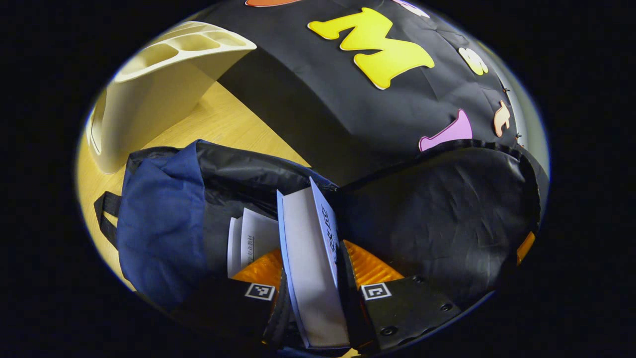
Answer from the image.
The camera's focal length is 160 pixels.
closer: the wooden table @ <213, 119> or the book @ <310, 248> = the book
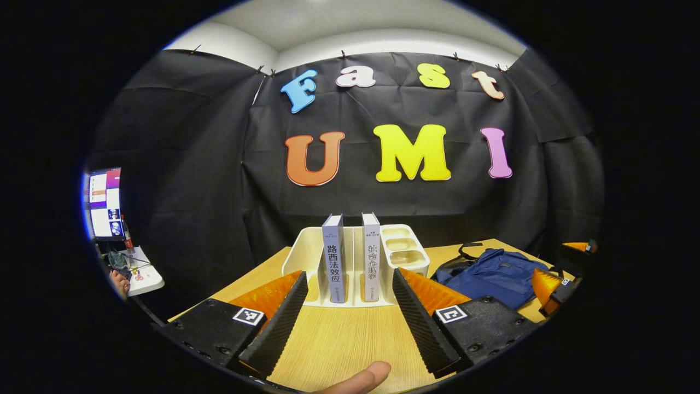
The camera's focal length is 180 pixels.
closer: the white bookshelf @ <306, 256> or the spot at <297, 170> = the white bookshelf @ <306, 256>
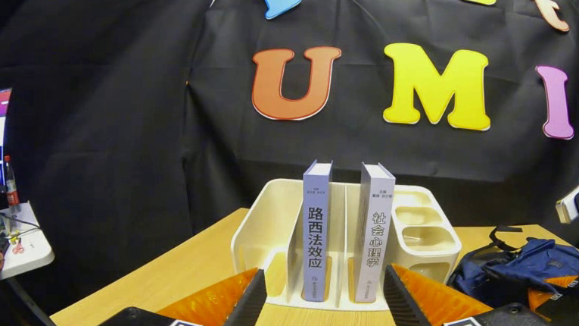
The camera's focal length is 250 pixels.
closer: the spot at <253, 235> or the spot at <482, 108> = the spot at <253, 235>
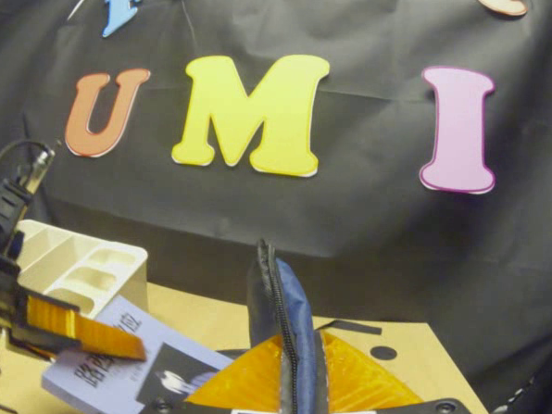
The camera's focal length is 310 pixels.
closer: the spot at <471, 257> or the spot at <298, 0> = the spot at <471, 257>
